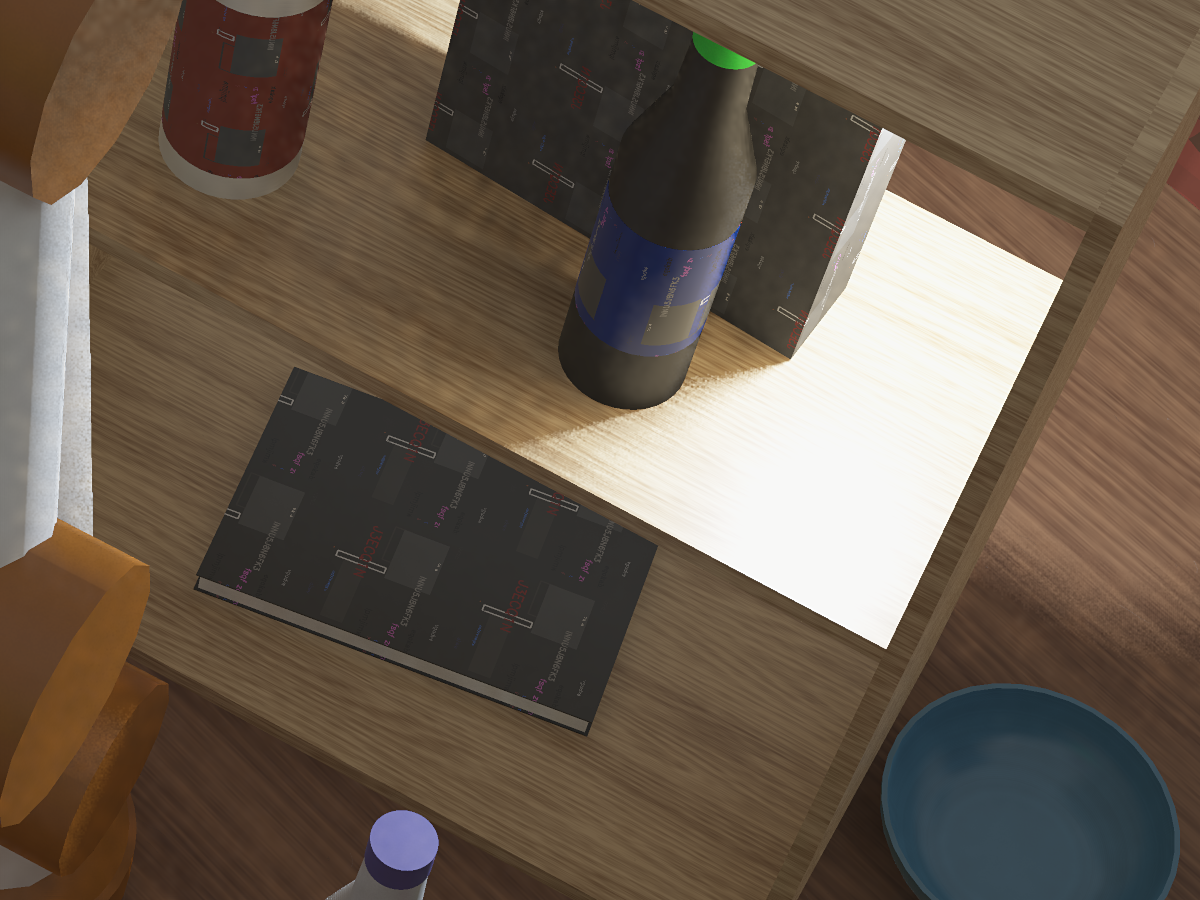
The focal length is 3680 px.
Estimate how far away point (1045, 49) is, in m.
1.412
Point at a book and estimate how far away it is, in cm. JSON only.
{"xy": [426, 555], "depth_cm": 193.7}
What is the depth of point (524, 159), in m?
1.695
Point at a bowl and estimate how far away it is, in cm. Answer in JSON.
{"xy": [1026, 802], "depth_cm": 194.7}
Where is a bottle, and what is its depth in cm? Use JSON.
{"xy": [663, 235], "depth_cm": 155.7}
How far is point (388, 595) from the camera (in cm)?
191.8
